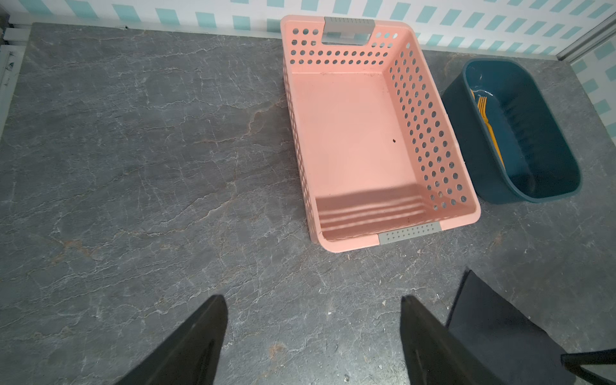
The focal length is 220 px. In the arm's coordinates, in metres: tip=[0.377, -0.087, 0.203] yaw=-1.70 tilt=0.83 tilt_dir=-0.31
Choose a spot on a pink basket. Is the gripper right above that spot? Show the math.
Pink basket: at (388, 189)
Where the gripper would land: (279, 284)
Error right in the picture: about 0.164 m
Error up in the picture: about 0.126 m
Picture right, in the arm's axes = (cos(yaw), sin(yaw)) = (cos(-1.70), sin(-1.70)) = (-0.129, -0.992)
Picture up, in the arm's axes = (-sin(yaw), cos(yaw)) = (0.992, -0.129)
Move = error right * picture right + error up * picture up = 0.164 * (-0.129, -0.992) + 0.126 * (0.992, -0.129) = (0.104, -0.179) m
Target = tip + move = (0.377, -0.087) + (0.104, -0.179) = (0.481, -0.266) m
Distance to move = sqrt(0.104^2 + (-0.179)^2) = 0.207 m
Lined up (within 0.02 m)? 0.207 >= 0.02, so no
